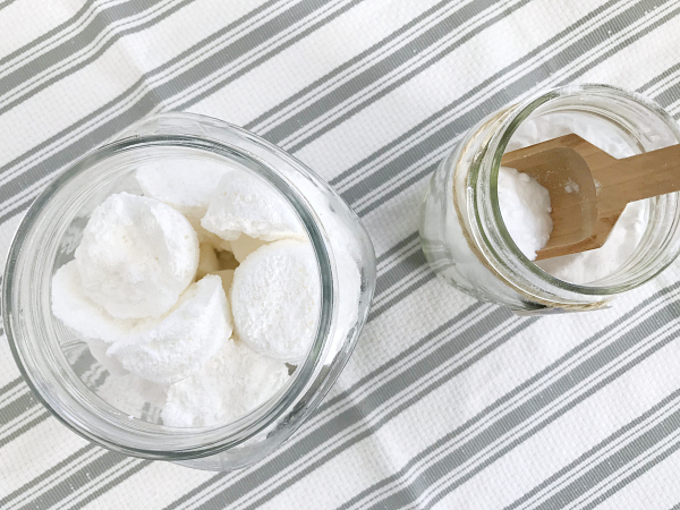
Jaw opening for the round white tablet at 136,256? Answer in inches.
around 1.7 in
Tell me the actual length of the crumbly white tablet at 223,388. Answer in inches.
around 1.9 in
